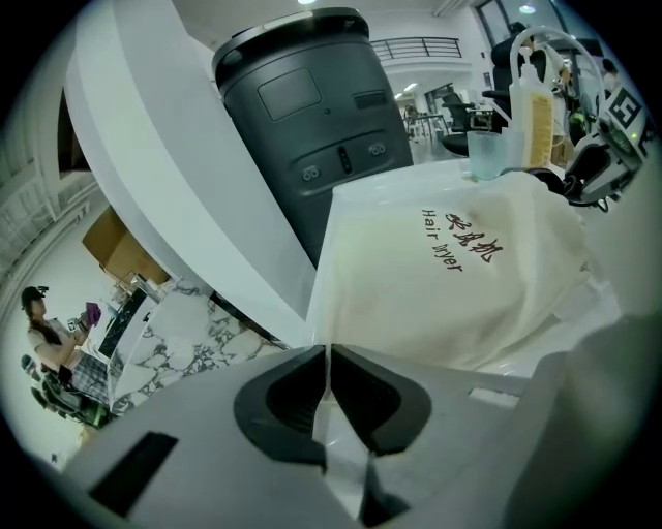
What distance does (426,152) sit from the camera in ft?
7.873

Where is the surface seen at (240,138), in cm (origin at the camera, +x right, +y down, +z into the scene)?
(-24.5, -34.6, 31.9)

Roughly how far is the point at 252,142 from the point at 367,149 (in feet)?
1.179

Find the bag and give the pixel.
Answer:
(467, 270)

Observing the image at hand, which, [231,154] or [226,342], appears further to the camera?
[226,342]

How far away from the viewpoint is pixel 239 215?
30.6cm

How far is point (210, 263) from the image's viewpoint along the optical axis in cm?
32.8

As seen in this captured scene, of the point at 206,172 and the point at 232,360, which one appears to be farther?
the point at 232,360

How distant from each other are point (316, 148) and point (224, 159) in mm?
260

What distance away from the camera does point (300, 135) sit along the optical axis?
0.374 meters

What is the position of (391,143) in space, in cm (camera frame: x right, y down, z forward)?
(20.1, -40.9, 41.9)

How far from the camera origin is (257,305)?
17.31 inches

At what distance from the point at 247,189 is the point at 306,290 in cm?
36.6

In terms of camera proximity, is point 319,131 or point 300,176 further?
point 300,176

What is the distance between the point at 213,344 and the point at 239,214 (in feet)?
1.481

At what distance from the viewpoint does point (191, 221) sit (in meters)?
0.244

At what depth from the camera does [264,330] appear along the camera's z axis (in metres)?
0.669

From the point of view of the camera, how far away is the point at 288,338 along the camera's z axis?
2.018 ft
